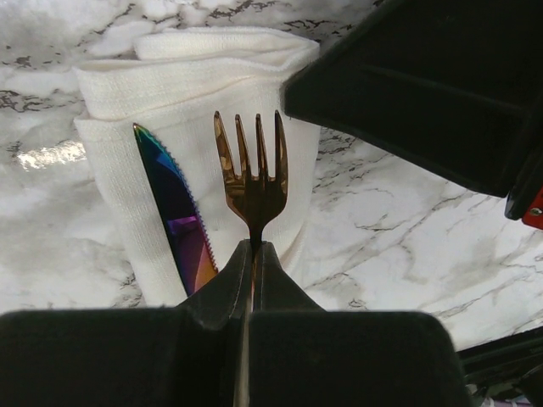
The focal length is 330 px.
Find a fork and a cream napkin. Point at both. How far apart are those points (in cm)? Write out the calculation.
Fork: at (255, 197), depth ~ 13.0 cm
Cream napkin: at (189, 74), depth ~ 12.0 cm
Difference across the image ~ 5.0 cm
Depth difference = 13.0 - 12.0 = 1.0 cm
Straight-line distance = sqrt(difference across the image**2 + depth difference**2) = sqrt(5.0**2 + 1.0**2) = 5.1 cm
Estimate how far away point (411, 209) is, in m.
0.198
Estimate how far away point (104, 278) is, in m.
0.180
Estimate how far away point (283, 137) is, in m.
0.134
